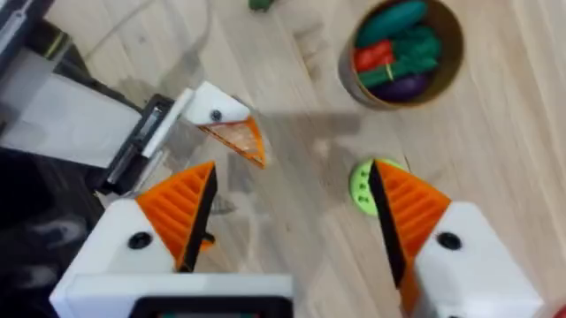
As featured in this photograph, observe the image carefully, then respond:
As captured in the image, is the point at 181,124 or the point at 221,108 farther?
the point at 181,124

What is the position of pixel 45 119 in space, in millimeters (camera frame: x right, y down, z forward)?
(-159, -23, 213)

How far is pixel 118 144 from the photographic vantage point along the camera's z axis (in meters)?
0.275

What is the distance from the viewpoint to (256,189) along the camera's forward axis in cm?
49.3

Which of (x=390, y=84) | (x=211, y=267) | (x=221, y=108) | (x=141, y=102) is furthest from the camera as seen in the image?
(x=211, y=267)

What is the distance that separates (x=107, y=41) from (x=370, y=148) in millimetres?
409

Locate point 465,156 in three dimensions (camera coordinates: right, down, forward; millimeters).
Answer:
(277, 4, 502)

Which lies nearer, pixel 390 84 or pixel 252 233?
pixel 390 84

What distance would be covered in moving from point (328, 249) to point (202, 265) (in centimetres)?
19.9

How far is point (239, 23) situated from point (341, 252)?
379mm

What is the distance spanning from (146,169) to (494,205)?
1.684 feet

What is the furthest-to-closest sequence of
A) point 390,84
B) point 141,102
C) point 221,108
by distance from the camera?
1. point 141,102
2. point 390,84
3. point 221,108

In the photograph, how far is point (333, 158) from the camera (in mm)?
492

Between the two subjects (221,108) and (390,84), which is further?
(390,84)

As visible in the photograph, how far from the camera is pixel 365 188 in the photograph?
47.9 centimetres

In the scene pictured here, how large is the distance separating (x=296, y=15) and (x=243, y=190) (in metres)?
0.268

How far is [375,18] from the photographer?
390mm

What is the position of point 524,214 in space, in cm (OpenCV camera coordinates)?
(38.2, 9.7, 51.9)

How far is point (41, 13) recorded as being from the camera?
0.558ft

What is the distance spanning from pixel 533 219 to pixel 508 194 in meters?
0.062

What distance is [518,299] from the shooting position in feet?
0.311

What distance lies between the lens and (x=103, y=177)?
10.99 inches

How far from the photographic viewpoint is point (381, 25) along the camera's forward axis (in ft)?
1.265
